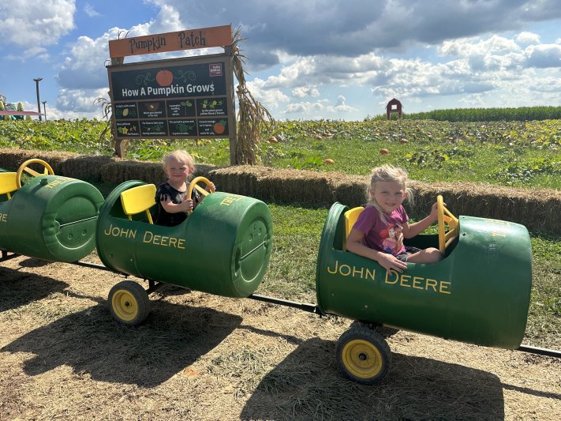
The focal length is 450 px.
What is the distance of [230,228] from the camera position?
391 centimetres

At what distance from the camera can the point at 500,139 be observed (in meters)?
18.7

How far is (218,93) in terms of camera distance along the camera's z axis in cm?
1070

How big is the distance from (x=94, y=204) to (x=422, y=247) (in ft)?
12.5

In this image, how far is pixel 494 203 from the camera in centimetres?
781

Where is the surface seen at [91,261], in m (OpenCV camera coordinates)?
(-2.69, 0.73, 6.46)

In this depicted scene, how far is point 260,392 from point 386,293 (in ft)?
3.99

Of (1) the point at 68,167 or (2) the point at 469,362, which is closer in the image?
(2) the point at 469,362

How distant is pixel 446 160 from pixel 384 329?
9.68m

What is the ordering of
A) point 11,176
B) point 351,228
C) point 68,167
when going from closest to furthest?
1. point 351,228
2. point 11,176
3. point 68,167

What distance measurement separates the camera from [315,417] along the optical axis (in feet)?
10.4

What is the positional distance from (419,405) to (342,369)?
622 mm

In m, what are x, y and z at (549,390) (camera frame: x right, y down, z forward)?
(2.10, 1.40, 3.54)

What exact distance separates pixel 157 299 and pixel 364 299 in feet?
8.68

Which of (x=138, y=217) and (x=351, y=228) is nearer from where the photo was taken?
(x=351, y=228)

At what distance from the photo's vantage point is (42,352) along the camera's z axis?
4.01 meters

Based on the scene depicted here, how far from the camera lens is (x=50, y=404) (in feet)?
10.8

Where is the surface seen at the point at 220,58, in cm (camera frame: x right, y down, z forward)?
(-138, -350, 1046)

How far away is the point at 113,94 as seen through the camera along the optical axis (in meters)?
12.1

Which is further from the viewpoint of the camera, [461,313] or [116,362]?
[116,362]

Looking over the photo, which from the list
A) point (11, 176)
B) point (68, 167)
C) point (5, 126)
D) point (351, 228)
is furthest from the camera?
point (5, 126)

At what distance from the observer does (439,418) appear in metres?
3.20

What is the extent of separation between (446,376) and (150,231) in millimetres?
2874
